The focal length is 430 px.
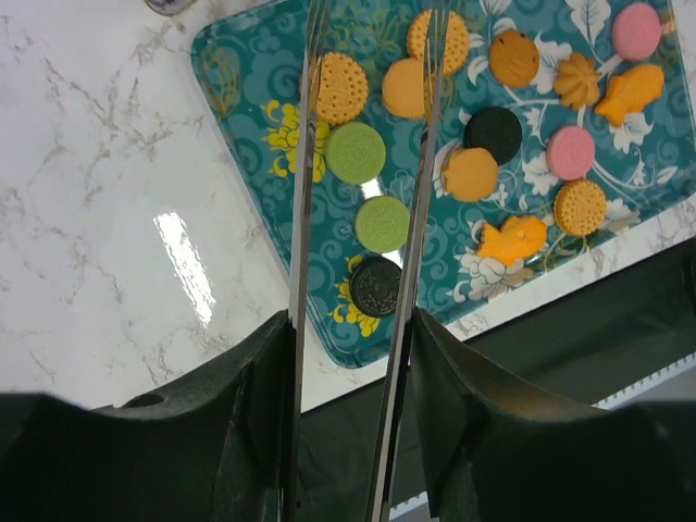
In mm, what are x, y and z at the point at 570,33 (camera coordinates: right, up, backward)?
(177, 187, -344)

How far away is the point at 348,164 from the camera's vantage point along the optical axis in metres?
0.31

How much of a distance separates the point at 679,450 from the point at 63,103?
0.34m

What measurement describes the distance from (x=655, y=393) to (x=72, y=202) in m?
0.55

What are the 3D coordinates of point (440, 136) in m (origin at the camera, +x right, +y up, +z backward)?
(0.068, 0.098, -0.332)

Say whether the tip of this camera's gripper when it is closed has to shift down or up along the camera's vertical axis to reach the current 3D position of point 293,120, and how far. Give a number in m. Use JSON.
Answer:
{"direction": "up", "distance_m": 0.121}

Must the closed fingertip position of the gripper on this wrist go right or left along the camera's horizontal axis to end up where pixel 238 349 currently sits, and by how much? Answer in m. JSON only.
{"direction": "left", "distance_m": 0.026}

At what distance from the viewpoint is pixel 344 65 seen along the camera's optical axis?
0.975 feet

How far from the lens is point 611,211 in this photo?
381mm

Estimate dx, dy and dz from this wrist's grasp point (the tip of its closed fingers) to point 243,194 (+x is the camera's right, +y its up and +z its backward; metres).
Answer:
(-0.079, 0.068, -0.160)

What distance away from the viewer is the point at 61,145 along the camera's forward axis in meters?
0.28

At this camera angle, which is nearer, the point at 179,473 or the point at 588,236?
the point at 179,473

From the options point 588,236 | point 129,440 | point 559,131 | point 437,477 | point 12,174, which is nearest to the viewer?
point 129,440

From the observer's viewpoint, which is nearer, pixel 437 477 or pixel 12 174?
pixel 437 477

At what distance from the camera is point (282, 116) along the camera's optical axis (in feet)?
1.00

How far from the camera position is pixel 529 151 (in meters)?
0.35

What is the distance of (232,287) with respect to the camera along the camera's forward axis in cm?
31.8

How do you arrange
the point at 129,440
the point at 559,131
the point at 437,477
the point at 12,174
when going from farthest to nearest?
the point at 559,131, the point at 12,174, the point at 437,477, the point at 129,440

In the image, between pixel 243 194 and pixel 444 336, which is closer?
pixel 444 336

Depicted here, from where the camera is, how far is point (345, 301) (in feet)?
1.10

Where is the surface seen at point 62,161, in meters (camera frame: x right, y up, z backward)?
(-0.194, 0.067, -0.280)

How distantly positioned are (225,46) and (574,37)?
0.908 feet

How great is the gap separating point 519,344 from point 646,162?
20.1 centimetres

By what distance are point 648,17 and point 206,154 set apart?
0.38 meters

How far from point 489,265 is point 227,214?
216mm

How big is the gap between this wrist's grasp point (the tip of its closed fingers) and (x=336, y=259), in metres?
0.18

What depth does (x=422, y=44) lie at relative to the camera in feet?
1.01
